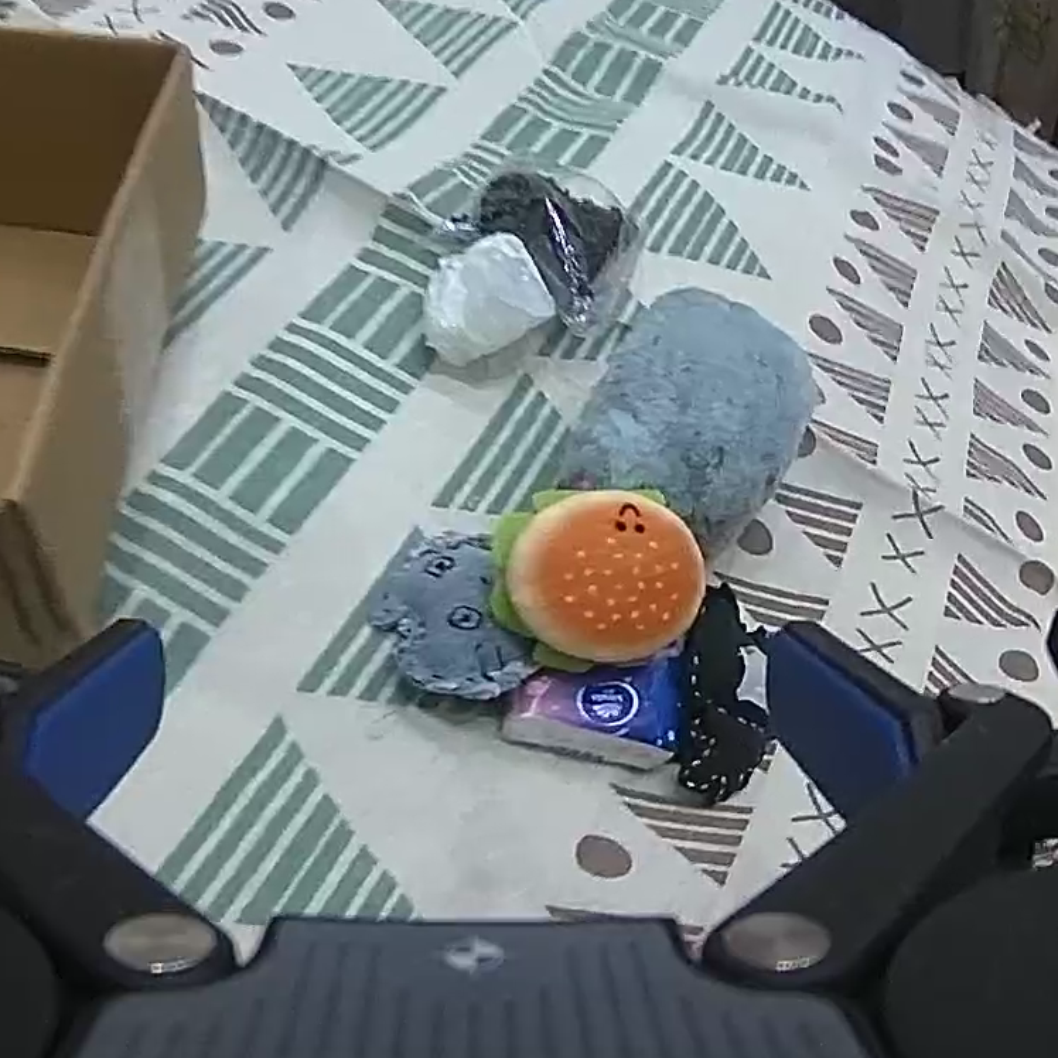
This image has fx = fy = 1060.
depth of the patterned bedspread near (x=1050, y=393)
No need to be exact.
About 486 millimeters
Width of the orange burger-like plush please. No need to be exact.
About 61 millimeters
